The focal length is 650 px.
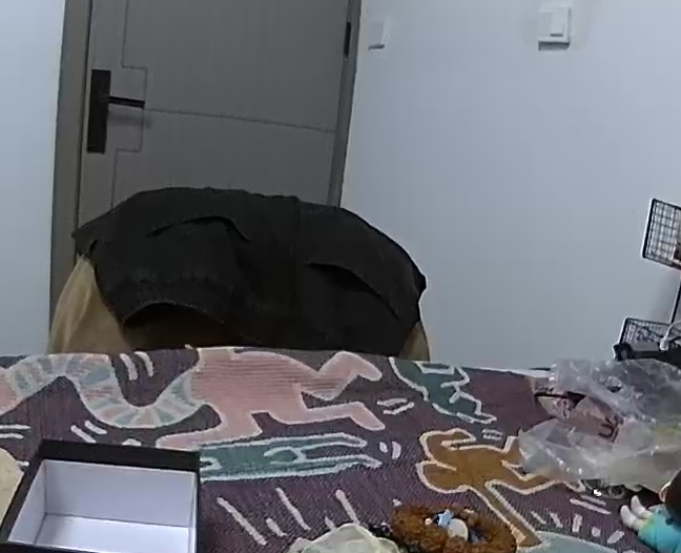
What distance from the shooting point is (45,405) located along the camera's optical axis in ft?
1.731

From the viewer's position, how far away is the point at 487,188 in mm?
1513

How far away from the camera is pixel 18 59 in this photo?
60.51 inches

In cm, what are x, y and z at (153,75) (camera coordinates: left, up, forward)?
(49.5, 58.6, 173.0)

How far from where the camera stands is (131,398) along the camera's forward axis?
0.573 meters

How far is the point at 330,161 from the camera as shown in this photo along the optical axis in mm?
2080

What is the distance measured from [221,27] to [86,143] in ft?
1.717

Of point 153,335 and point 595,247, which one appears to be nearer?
point 153,335

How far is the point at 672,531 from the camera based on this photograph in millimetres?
473

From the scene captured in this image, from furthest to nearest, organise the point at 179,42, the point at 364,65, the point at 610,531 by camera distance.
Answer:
1. the point at 364,65
2. the point at 179,42
3. the point at 610,531

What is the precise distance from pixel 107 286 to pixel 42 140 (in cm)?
107.5

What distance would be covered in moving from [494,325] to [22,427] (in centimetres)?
116.6

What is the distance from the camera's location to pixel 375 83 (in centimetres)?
192.6

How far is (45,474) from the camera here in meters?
0.370

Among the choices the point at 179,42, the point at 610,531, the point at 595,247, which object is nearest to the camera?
the point at 610,531

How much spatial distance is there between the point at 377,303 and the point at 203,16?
4.090ft

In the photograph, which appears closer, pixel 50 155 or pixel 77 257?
pixel 77 257

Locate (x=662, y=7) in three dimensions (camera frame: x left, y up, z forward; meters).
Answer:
(-0.637, 0.525, 1.052)

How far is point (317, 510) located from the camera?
0.458m

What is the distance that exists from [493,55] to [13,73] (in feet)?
4.028

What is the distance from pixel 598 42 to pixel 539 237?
1.444ft

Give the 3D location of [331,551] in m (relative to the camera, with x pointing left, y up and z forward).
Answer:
(0.001, -0.169, 0.378)

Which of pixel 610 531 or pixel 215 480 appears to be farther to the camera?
pixel 610 531
